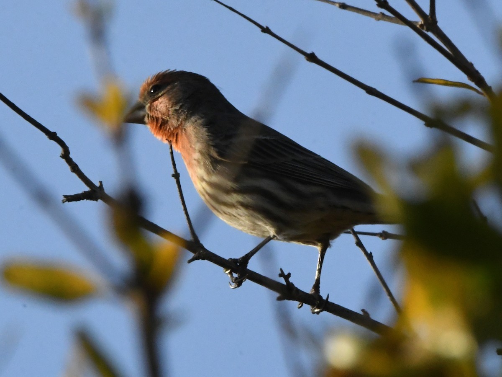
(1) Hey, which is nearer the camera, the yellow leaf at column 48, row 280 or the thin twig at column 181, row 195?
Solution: the yellow leaf
